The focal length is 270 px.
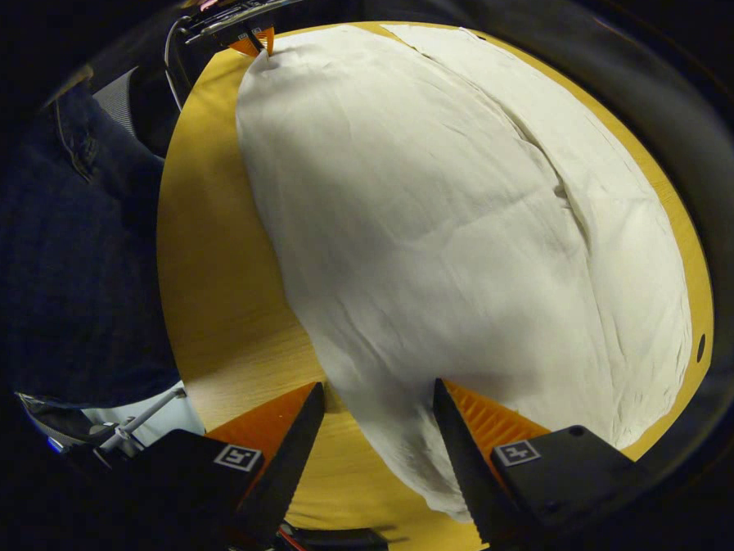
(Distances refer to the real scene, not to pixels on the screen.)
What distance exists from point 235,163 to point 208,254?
9.3cm

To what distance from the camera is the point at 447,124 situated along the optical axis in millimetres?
176

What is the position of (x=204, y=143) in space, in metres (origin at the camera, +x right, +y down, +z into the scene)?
(-0.169, -0.153, 0.197)

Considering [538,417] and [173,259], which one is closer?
[538,417]

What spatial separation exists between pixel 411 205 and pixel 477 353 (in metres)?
0.115

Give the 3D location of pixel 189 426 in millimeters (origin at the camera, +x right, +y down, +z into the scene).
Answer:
(-938, 884, 901)

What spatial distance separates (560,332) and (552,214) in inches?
3.78

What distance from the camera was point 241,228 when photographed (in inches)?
6.87

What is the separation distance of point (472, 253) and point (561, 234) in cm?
7.6

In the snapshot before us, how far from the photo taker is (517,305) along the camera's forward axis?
0.480ft

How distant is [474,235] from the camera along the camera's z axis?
0.157 m

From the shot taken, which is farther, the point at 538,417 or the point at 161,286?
the point at 161,286

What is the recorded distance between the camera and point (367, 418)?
145 mm

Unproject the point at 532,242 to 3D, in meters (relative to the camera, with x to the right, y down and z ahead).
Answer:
(0.113, -0.026, 0.153)

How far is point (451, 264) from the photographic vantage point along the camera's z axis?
6.15 inches

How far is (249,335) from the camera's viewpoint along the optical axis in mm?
160

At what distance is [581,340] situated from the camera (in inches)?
5.28

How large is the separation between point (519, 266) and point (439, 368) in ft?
0.295

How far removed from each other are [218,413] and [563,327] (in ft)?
0.860

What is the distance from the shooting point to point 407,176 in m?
0.170
